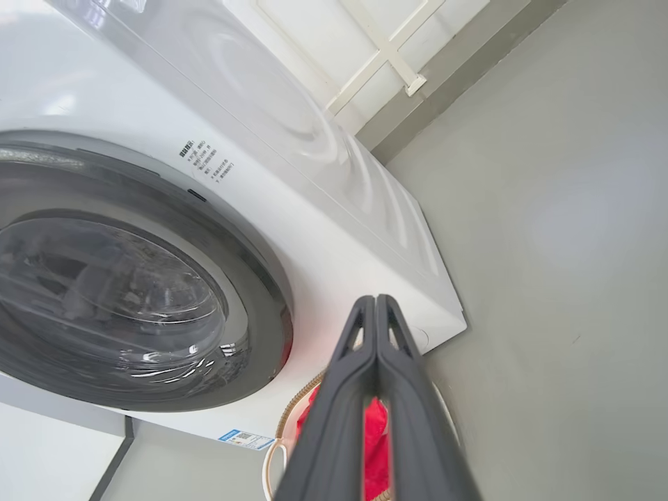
Between pixel x=261, y=257 and pixel x=522, y=338, the one more in the foreground is pixel x=261, y=257.
Pixel x=666, y=127 and pixel x=637, y=48 sit about 10 in from each other.
The difference in camera distance, pixel x=99, y=232 minus pixel x=40, y=149, is 4 in.
